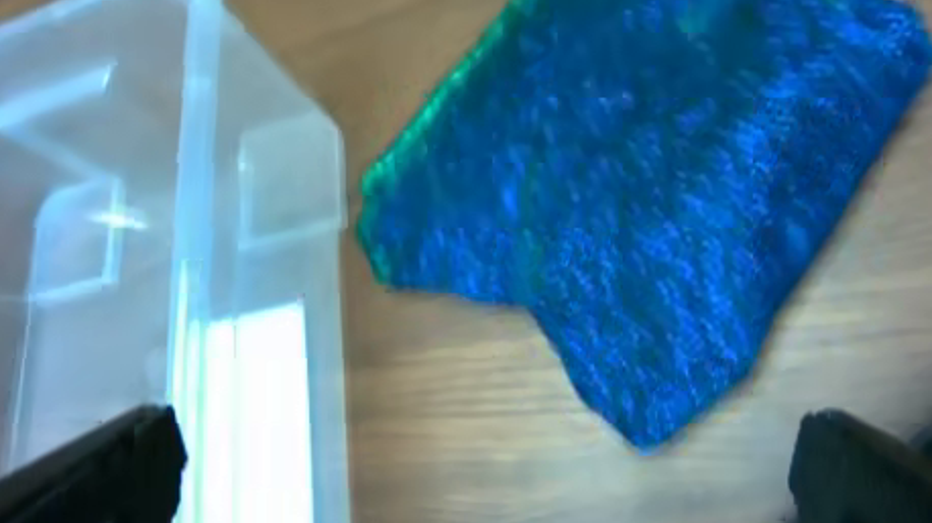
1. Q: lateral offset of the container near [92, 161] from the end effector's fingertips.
left 24.1 cm
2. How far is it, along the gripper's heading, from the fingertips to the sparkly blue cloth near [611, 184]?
19.6 cm
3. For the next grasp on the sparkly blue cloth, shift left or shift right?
right
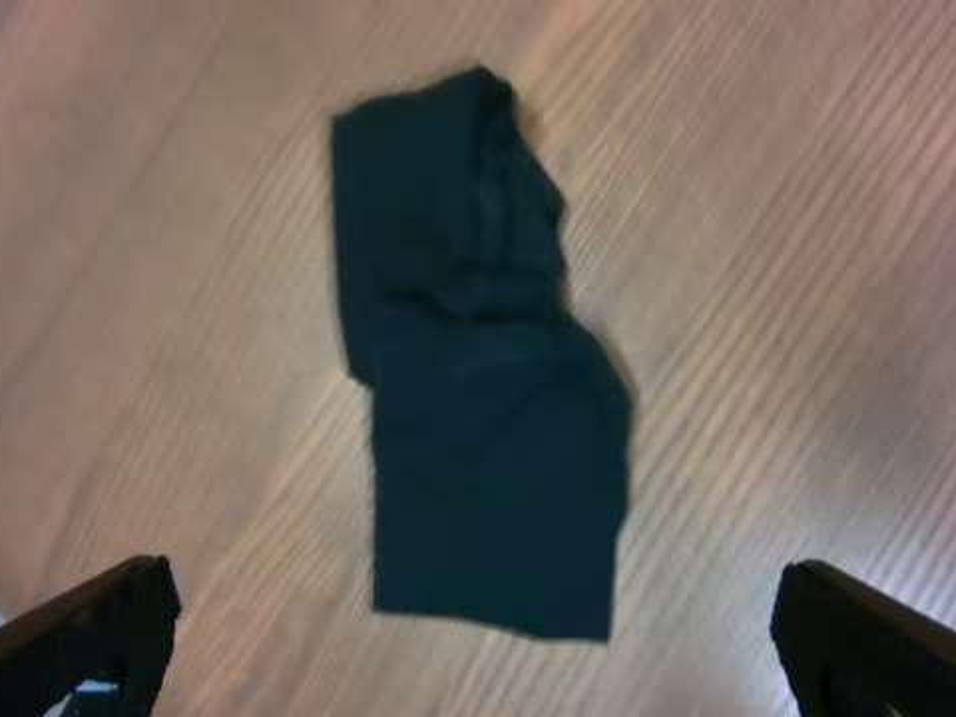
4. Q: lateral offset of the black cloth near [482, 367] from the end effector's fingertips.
right 0.3 cm
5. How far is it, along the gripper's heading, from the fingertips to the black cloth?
27.9 cm
